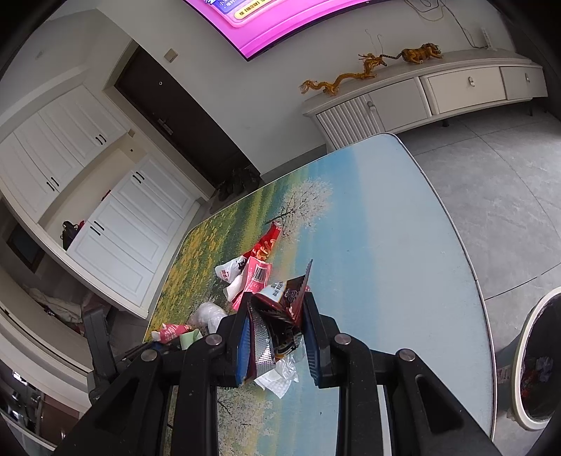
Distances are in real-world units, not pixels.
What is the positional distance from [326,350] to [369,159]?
306mm

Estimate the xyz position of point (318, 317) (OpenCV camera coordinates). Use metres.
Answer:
(0.018, 0.033, 0.091)

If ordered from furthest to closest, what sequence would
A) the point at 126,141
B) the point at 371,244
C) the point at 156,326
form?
the point at 126,141
the point at 156,326
the point at 371,244

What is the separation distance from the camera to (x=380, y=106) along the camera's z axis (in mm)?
782

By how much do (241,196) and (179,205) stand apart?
2.930ft

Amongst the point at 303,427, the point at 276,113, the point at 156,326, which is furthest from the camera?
the point at 276,113

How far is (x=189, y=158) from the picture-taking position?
223.9cm

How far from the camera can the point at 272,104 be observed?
1.120 m

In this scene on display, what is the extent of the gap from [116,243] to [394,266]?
203.6 centimetres

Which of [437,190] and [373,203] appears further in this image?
[437,190]

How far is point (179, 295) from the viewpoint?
403 mm

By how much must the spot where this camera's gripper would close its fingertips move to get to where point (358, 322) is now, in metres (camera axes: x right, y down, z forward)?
(0.070, 0.032, 0.040)

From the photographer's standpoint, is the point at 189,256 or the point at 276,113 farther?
the point at 276,113

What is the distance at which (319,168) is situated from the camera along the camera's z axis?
1.198 ft

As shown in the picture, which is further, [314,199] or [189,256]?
[189,256]

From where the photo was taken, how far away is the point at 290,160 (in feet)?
4.707

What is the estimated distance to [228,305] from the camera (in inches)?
11.39

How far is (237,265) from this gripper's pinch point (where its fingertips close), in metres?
0.174

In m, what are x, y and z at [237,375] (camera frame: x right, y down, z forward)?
(-0.014, 0.047, 0.067)

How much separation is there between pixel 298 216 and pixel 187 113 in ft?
7.116

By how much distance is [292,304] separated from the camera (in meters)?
0.111

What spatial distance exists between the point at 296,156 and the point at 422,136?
2.795 feet

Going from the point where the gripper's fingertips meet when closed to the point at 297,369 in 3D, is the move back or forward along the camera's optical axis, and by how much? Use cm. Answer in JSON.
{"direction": "forward", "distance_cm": 4.6}

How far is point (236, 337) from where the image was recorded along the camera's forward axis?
0.270 feet

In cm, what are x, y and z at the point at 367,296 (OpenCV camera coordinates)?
(8.2, 4.7, 17.9)

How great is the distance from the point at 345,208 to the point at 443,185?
28.98 inches

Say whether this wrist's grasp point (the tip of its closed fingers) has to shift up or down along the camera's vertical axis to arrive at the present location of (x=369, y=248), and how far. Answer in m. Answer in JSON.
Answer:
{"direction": "up", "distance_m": 0.032}
